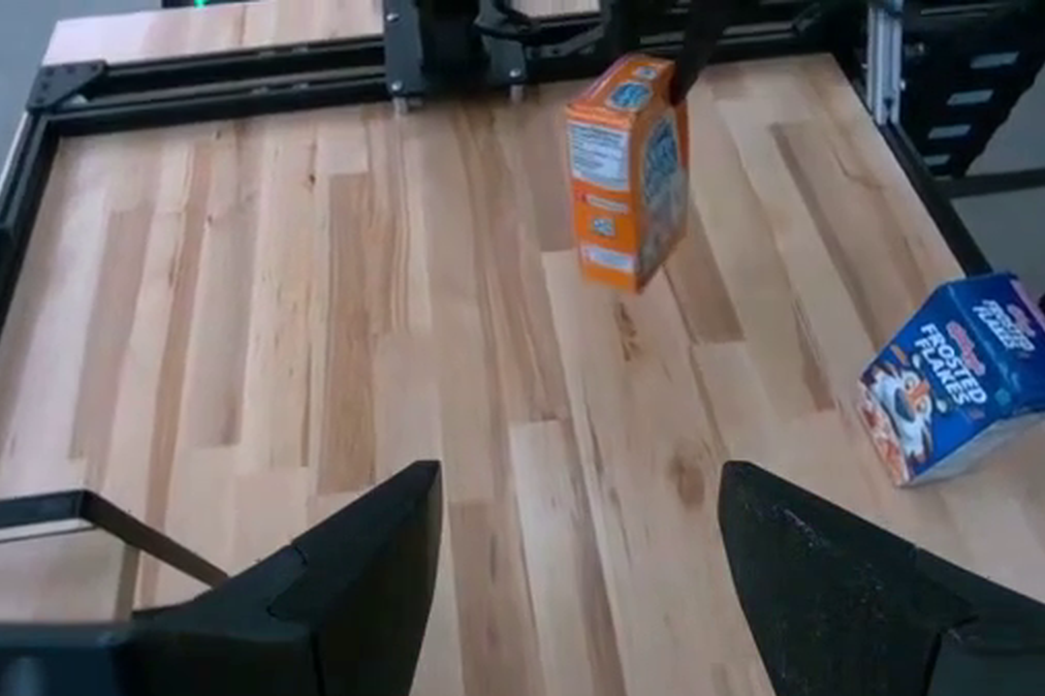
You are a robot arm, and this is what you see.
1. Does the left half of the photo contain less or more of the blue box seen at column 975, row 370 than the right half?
less
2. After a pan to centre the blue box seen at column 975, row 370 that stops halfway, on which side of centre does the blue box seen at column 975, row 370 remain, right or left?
right
